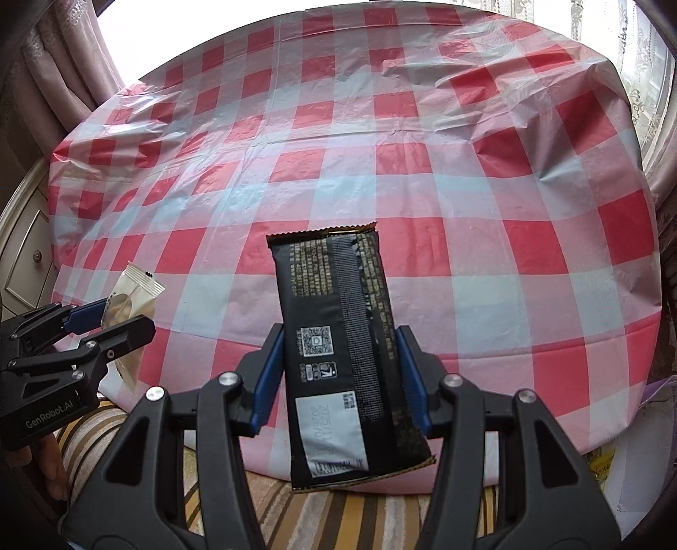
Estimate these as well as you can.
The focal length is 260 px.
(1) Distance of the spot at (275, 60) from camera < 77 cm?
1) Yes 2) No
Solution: 1
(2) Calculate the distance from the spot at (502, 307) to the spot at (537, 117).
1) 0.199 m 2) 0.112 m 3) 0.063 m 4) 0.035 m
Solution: 1
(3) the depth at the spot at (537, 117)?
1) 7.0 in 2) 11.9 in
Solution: 1
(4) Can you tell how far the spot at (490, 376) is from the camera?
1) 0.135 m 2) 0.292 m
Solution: 1
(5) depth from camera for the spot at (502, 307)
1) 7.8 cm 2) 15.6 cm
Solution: 2
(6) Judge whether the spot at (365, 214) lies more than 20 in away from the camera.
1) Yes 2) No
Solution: 2
